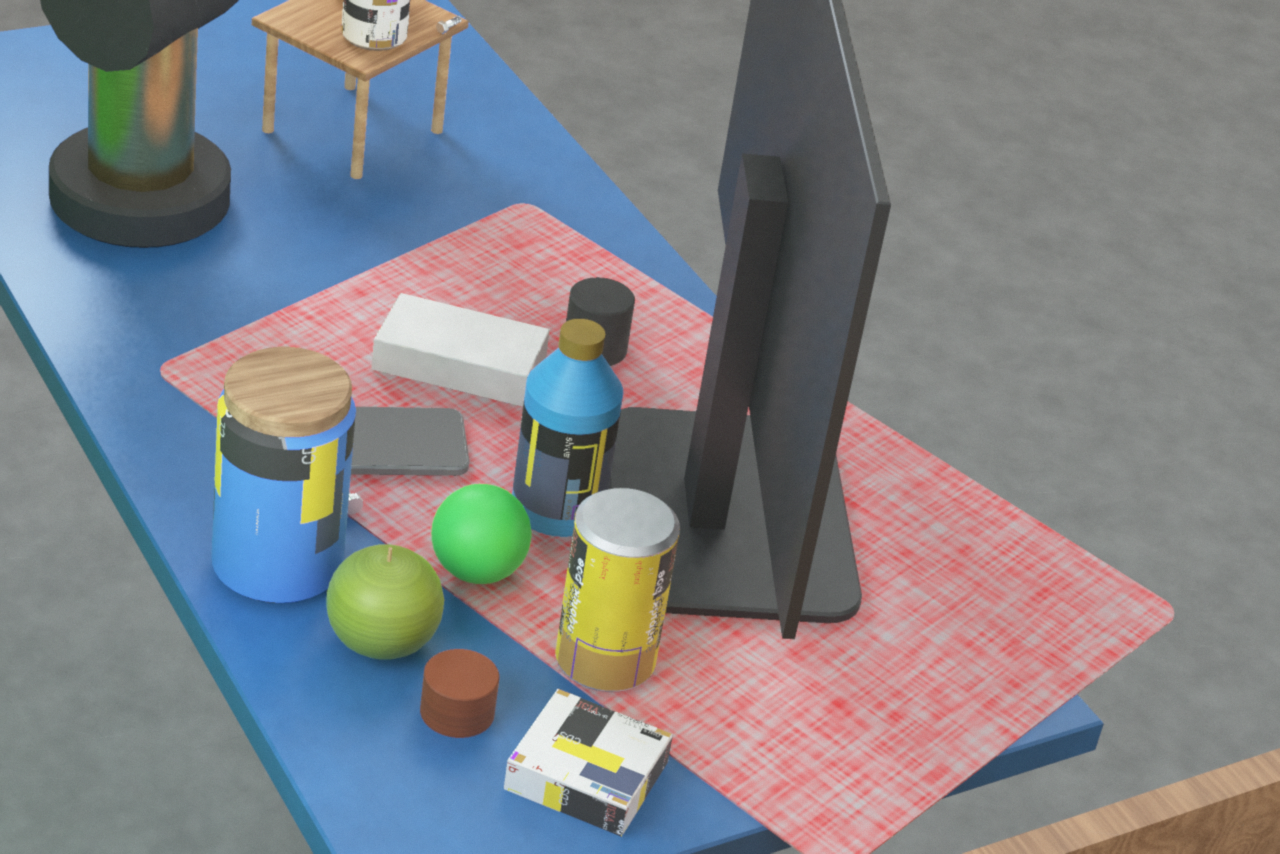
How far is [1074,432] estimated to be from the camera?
3294mm

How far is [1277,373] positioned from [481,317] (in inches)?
70.40

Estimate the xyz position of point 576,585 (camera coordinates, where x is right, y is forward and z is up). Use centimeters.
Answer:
(-4.0, 164.6, -10.0)

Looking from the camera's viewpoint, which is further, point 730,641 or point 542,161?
point 542,161

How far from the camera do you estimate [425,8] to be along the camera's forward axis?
2163 mm

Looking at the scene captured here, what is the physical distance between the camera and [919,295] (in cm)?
349.8

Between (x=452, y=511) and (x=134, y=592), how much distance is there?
1194 millimetres

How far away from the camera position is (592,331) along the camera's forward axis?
1.743 metres

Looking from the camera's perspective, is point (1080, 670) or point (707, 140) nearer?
point (1080, 670)

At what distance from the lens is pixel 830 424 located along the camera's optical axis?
1482mm

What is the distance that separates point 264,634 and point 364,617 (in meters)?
0.085

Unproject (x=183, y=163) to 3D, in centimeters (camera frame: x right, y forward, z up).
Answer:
(-35.3, 202.7, 20.4)

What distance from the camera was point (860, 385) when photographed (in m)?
3.315

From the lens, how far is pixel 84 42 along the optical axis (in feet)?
6.346

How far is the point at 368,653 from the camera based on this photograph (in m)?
1.660

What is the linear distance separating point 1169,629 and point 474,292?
1.272 meters

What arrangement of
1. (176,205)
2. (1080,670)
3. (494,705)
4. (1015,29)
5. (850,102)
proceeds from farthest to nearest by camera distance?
(1015,29) > (176,205) > (1080,670) > (494,705) > (850,102)
